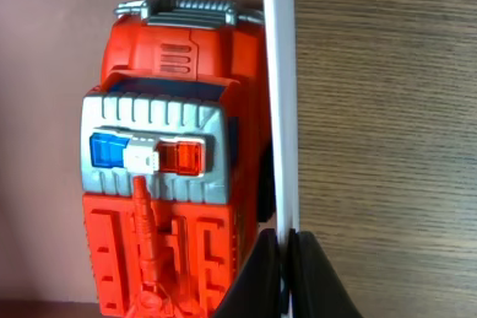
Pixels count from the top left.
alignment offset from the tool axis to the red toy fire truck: Left by 3.2 cm / up by 1.1 cm.
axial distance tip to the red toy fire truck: 2.0 cm.
